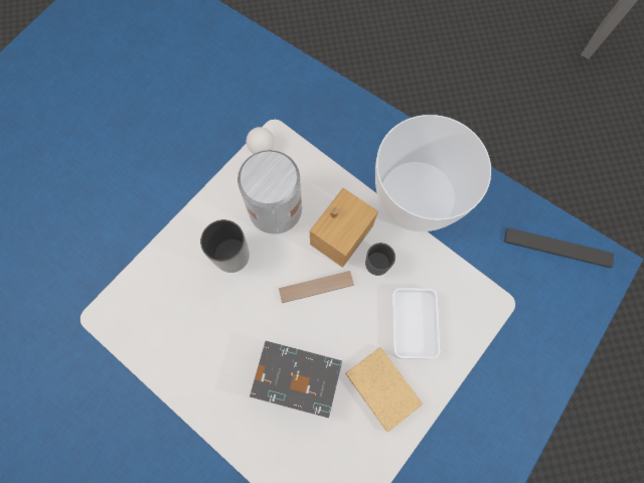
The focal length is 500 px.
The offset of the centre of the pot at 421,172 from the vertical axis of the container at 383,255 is 11.2 centimeters.
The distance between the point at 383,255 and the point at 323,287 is 9.3 centimeters.
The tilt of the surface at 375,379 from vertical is 90°.
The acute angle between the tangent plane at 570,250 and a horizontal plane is 1°.
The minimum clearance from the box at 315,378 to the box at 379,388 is 0.8 centimeters.
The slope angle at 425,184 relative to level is 0°.
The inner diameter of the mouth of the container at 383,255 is 3.3 centimeters.
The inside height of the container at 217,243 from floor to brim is 6.9 centimeters.
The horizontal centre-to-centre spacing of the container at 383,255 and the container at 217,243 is 19.6 centimeters.
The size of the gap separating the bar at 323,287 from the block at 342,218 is 0.7 centimeters.
